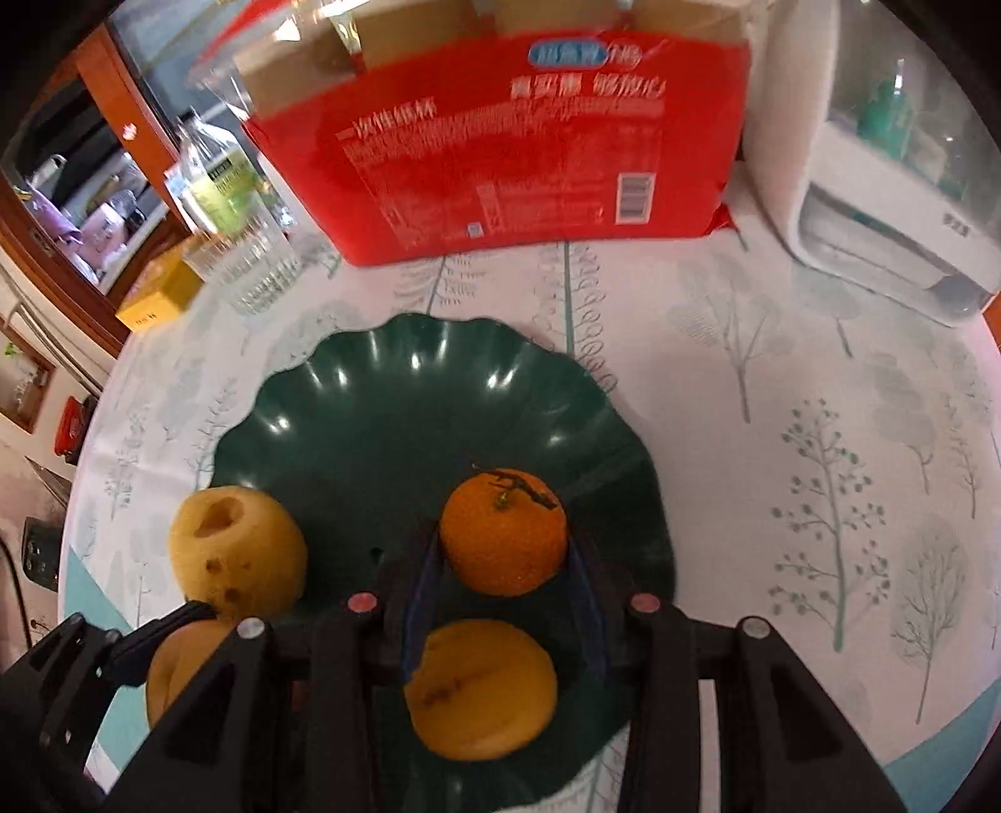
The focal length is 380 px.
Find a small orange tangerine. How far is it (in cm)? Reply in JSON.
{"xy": [504, 532], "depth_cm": 10.1}
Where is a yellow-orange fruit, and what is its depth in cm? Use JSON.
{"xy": [482, 688], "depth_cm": 9.0}
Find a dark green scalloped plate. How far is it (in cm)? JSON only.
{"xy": [388, 426], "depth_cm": 18.3}
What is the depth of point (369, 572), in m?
0.156
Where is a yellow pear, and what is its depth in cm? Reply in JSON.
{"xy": [235, 557], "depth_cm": 11.7}
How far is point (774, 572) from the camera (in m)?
0.129
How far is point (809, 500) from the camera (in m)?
0.136
